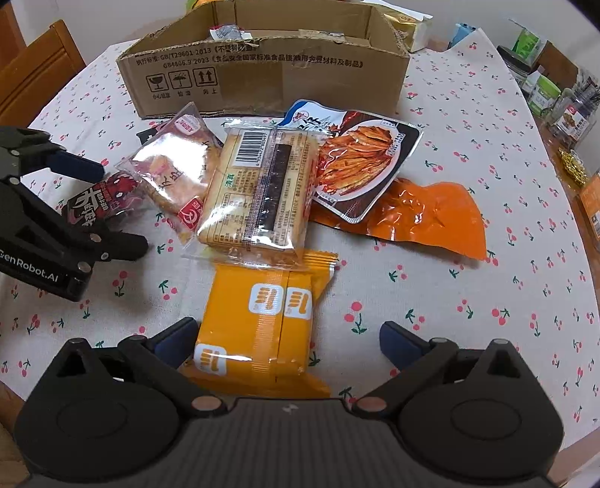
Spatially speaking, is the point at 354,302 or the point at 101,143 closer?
the point at 354,302

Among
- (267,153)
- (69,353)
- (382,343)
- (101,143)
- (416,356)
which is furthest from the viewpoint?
(101,143)

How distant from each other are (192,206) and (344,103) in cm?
15.2

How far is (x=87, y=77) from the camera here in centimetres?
32.1

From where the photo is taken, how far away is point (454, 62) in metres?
0.370

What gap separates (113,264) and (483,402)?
0.209 meters

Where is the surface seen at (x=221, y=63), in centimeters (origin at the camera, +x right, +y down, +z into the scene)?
(-6.2, -14.8, 18.8)

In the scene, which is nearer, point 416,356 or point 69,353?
point 69,353

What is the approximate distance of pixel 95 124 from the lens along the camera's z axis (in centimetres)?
24.2

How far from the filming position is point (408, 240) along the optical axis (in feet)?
0.548

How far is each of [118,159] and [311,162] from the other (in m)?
0.187

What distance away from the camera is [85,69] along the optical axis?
0.345 meters

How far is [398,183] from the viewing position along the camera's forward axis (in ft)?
0.578

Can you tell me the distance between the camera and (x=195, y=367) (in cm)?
11.5

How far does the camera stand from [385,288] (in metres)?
0.165

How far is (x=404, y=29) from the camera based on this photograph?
329 mm

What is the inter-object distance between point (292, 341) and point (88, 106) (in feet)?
1.304

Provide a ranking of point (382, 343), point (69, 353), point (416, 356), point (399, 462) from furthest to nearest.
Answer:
1. point (382, 343)
2. point (416, 356)
3. point (69, 353)
4. point (399, 462)

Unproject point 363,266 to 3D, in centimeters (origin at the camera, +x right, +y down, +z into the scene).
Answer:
(4.0, 1.4, 17.2)

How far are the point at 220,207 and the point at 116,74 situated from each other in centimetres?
38.4

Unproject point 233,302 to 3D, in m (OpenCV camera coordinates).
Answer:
(-0.032, 0.028, 0.129)

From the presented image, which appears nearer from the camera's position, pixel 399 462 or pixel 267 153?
pixel 399 462

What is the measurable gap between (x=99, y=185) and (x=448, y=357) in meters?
0.244
